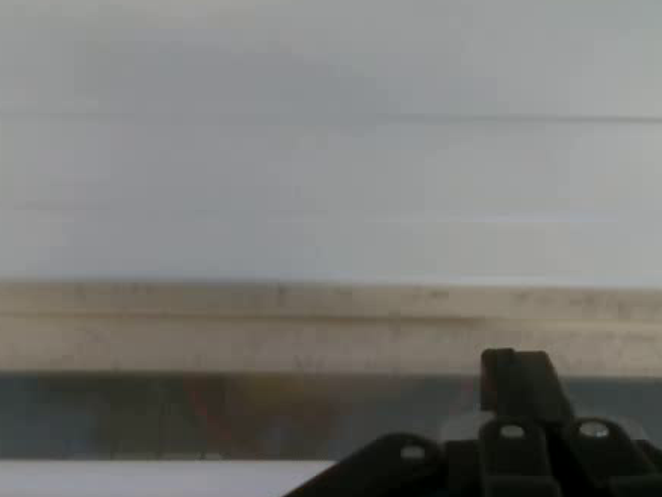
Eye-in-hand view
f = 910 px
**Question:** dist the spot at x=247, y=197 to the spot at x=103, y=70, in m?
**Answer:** 0.057 meters.

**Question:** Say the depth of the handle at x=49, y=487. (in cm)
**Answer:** 21.6 centimeters.

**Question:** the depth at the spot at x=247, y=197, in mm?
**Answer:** 236 millimeters.

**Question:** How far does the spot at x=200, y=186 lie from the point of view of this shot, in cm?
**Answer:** 23.7 centimeters.

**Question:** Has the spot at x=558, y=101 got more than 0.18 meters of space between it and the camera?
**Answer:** Yes.

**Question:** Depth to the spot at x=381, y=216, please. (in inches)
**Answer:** 9.2 inches.

